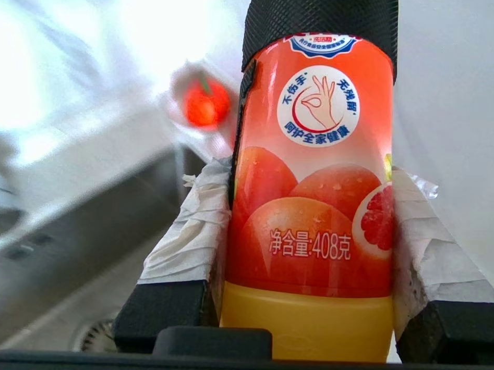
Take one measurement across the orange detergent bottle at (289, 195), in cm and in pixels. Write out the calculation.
Physical span: about 5.0 cm
Edge pixels: (234, 194), (392, 199)
Apparent span = sqrt((392 - 234)^2 + (199 - 194)^2) = 158 px
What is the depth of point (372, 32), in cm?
10.9
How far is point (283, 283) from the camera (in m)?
0.096
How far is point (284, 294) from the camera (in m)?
0.096
